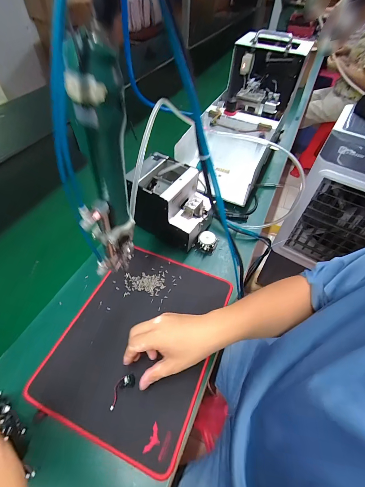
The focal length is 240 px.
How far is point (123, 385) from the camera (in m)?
0.393
